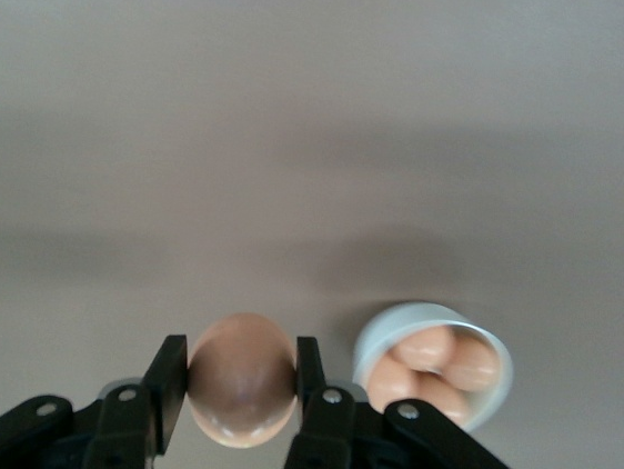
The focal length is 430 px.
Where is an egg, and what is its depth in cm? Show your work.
Location: (242, 362)
Endpoints: (241, 313), (241, 447)
Span in pixels = 447 − 313 = 134 px
Physical span ≈ 4.6 cm
Distance = focal length × physical span ÷ span in pixels = 430 × 4.6 ÷ 134 = 14.8 cm
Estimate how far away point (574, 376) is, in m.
0.388
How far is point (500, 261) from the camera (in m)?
0.345
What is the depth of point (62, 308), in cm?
34.5
